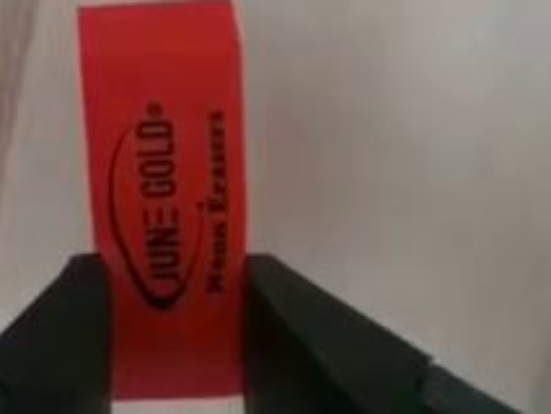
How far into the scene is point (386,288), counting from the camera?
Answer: Roughly 14.7cm
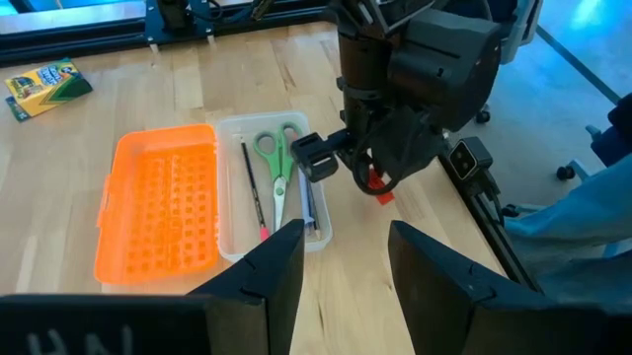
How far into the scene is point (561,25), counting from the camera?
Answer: Roughly 207.7cm
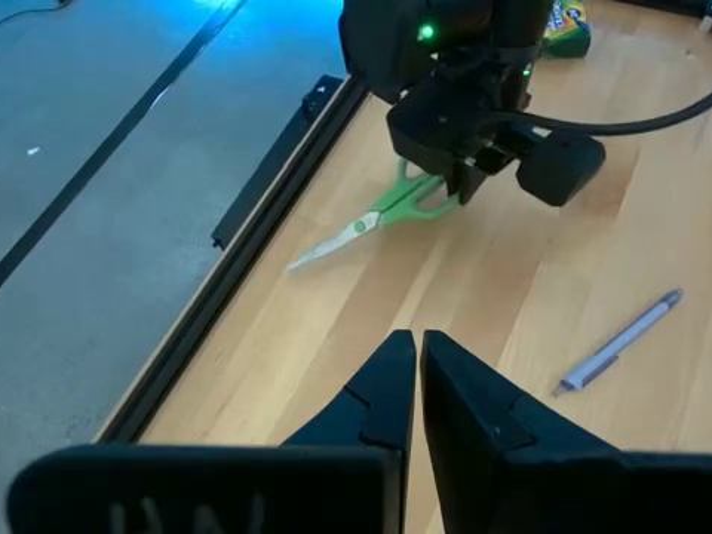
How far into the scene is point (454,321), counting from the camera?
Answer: Roughly 41.3cm
